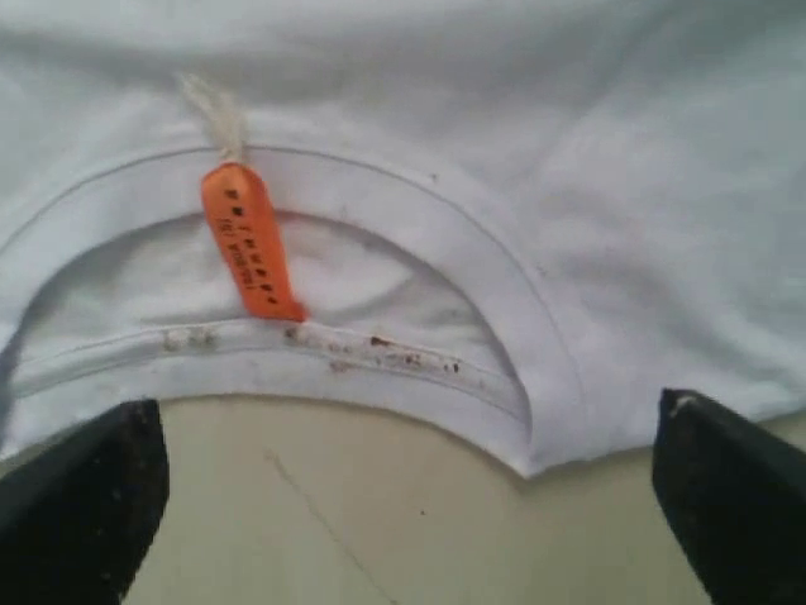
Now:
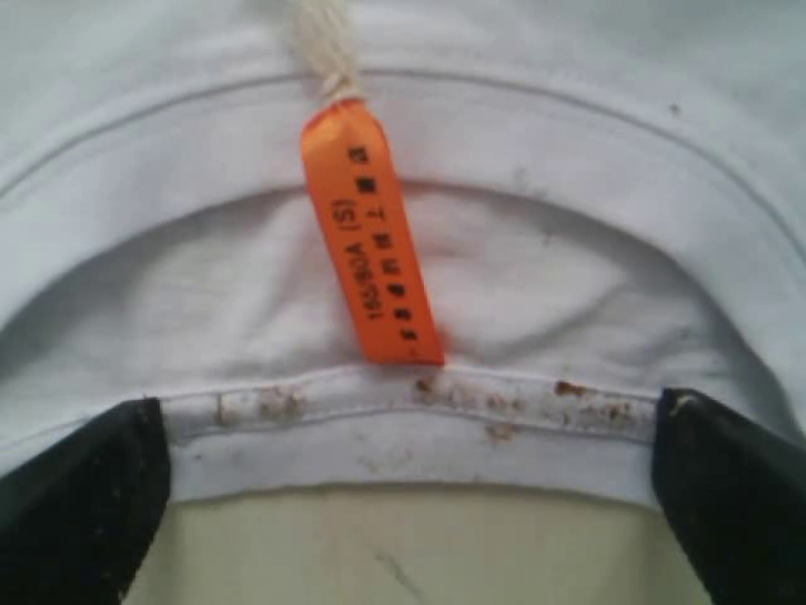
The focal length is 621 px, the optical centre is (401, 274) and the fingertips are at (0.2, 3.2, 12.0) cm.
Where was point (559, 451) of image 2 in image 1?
[378, 382]
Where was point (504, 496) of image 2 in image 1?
[347, 411]
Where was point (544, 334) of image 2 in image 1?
[364, 307]
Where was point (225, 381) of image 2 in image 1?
[169, 324]
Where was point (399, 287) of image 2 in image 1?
[262, 271]
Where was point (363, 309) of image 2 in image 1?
[243, 283]
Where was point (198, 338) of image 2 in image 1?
[154, 299]
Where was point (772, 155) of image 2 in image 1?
[495, 206]
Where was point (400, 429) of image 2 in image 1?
[277, 360]
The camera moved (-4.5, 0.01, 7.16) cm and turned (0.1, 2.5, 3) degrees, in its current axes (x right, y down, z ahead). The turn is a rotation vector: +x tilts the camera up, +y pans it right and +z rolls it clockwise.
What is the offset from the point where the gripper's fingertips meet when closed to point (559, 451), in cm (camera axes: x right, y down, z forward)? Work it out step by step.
In image 1: (378, 382)
Lens distortion: small
Corrected for the turn = (378, 382) rotated by (-0.1, -2.5, -3) degrees = (357, 385)
Disparity in x = 357 - 559 = -202 px
Pixels from centre = 357 - 401 = -44 px
Depth = (focal length · move right - pixels from centre · move ahead) / disparity = (621 · (-4.5) - (-44) · 7.16) / (-202) = (-2794.5 - (-315.04)) / (-202) = -2479.46 / (-202) = 12.3 cm
Right of the camera = (x - centre x) · depth / focal length = (559 - 401) · 12.3 / 621 = 3.1 cm
Down from the camera = (y - centre y) · depth / focal length = (451 - 274) · 12.3 / 621 = 3.5 cm
Offset = (right, down, depth) - fingertips = (3.1, 3.5, 12.3) - (0.2, 3.2, 12.0) = (2.9, 0.3, 0.3) cm
Between the fingers? maybe
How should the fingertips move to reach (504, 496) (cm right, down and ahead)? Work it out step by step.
In image 1: (347, 411)
Lens distortion: small
Corrected for the turn = (347, 411) rotated by (-0.1, -2.5, -3) degrees = (327, 416)
Disparity in x = 327 - 504 = -177 px
Pixels from centre = 327 - 401 = -74 px
Depth = (focal length · move right - pixels from centre · move ahead) / disparity = (621 · (-4.5) - (-74) · 7.16) / (-177) = (-2794.5 - (-529.84)) / (-177) = -2264.66 / (-177) = 12.8 cm
Right of the camera = (x - centre x) · depth / focal length = (504 - 401) · 12.8 / 621 = 2.1 cm
Down from the camera = (y - centre y) · depth / focal length = (496 - 274) · 12.8 / 621 = 4.6 cm
Offset = (right, down, depth) - fingertips = (2.1, 4.6, 12.8) - (0.2, 3.2, 12.0) = (1.9, 1.4, 0.8) cm
Between the fingers? maybe
